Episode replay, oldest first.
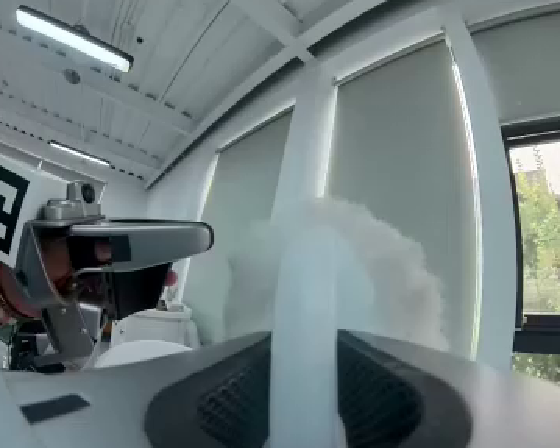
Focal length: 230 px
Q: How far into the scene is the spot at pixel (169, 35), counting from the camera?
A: 5.2 ft
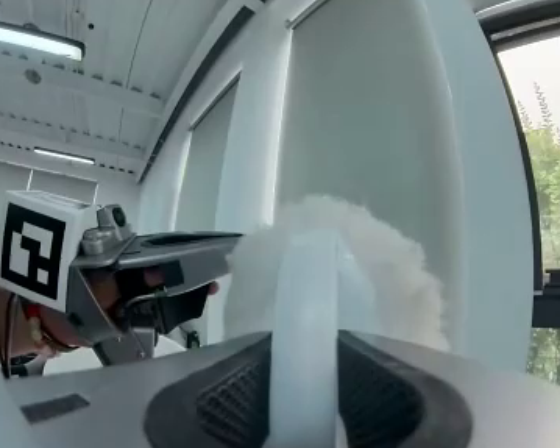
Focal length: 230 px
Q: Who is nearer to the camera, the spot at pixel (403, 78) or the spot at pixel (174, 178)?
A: the spot at pixel (403, 78)
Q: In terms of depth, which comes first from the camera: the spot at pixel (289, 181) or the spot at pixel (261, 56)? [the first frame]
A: the spot at pixel (289, 181)
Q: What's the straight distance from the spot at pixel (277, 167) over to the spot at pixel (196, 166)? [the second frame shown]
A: 4.1 ft
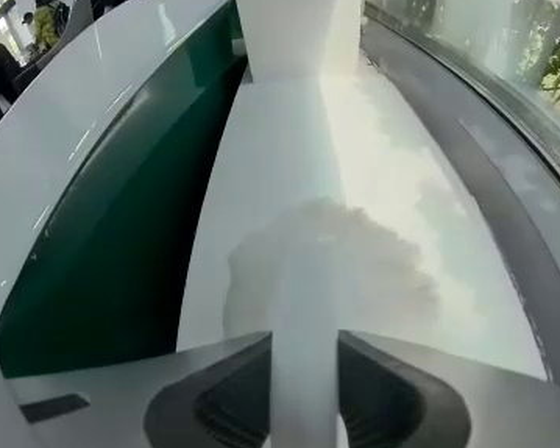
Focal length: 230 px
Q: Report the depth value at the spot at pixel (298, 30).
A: 1.1 ft
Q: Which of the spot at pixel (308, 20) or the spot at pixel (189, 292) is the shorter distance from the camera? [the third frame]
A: the spot at pixel (189, 292)
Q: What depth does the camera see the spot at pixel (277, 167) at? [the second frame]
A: 3.4 ft
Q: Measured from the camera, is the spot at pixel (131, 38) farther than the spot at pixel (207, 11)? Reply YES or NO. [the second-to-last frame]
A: YES
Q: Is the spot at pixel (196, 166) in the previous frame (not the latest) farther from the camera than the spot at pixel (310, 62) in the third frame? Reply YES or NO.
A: YES
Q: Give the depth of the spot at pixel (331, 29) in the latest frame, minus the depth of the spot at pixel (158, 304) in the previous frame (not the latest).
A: 0.4 ft
